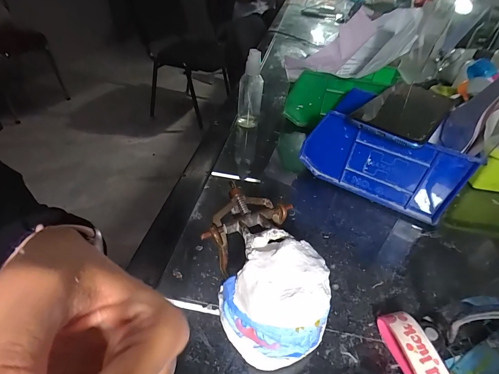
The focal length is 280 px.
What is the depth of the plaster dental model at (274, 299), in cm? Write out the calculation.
Endpoints: (274, 228), (274, 370)
Real span ≈ 9.6 cm
Span in pixels = 370 - 228 = 142 px
Distance = focal length · real span / span in pixels = 280 · 9.6 / 142 = 18.9 cm
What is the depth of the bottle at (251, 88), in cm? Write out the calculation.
Endpoints: (255, 49), (246, 128)
Real span ≈ 12.1 cm
Span in pixels = √((255 - 246)² + (128 - 49)²) = 80 px
Distance = focal length · real span / span in pixels = 280 · 12.1 / 80 = 42.4 cm
